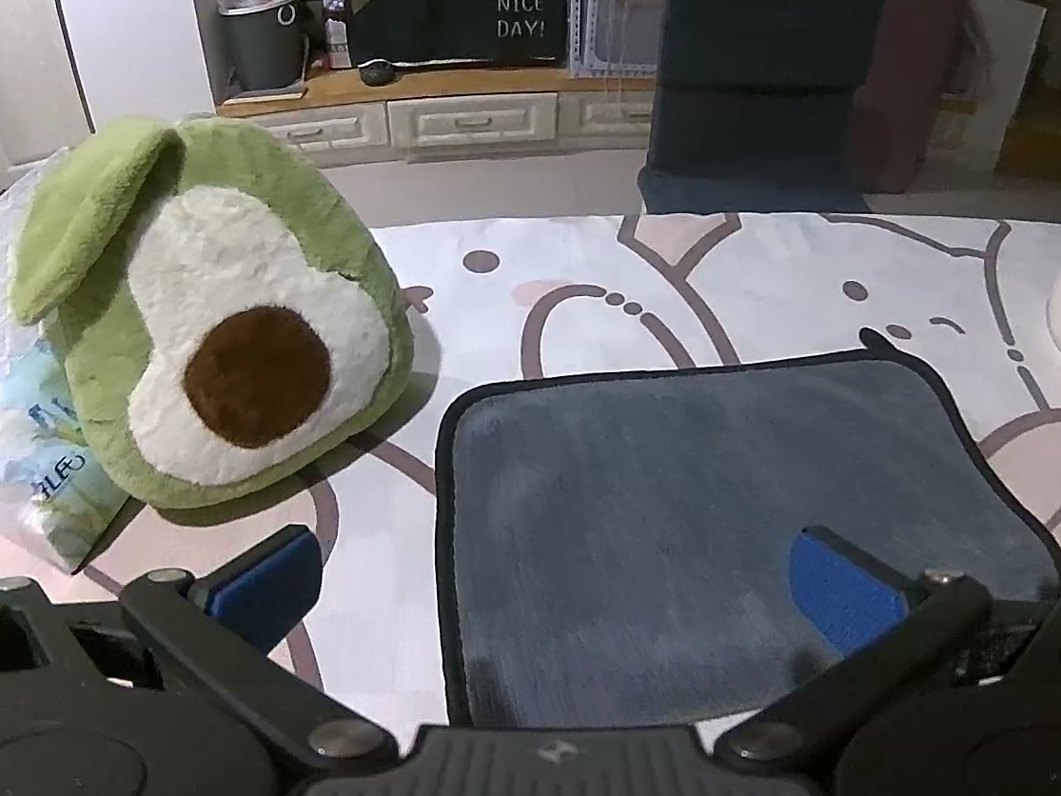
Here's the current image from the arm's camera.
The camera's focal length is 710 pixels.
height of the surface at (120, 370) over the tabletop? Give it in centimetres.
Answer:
9
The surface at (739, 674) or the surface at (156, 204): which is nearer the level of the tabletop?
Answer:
surface at (739, 674)
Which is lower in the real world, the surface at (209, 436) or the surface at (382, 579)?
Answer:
surface at (382, 579)
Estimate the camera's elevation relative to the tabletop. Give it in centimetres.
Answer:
30
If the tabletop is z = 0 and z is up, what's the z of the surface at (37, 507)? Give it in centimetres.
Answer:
5
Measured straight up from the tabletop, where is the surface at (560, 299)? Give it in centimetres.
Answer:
0
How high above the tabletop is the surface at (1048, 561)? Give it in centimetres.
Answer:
4
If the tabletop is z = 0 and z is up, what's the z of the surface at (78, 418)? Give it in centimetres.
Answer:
7
